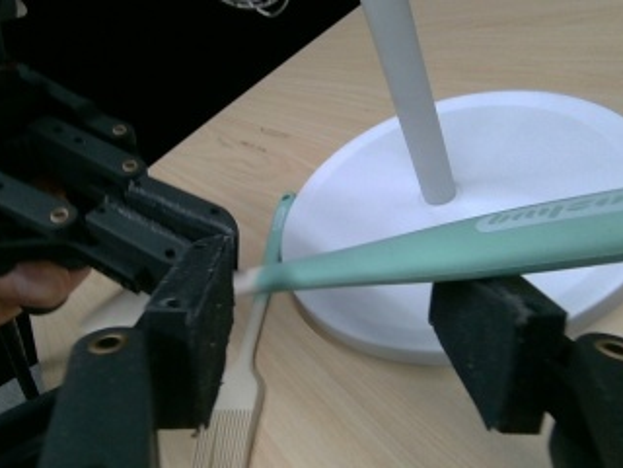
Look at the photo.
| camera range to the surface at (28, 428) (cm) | 6.4 |
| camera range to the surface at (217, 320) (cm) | 8.8 |
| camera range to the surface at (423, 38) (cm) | 44.2 |
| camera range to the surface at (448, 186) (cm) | 24.3 |
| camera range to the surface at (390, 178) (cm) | 28.6 |
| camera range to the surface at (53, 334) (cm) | 33.8 |
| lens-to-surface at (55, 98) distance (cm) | 16.6 |
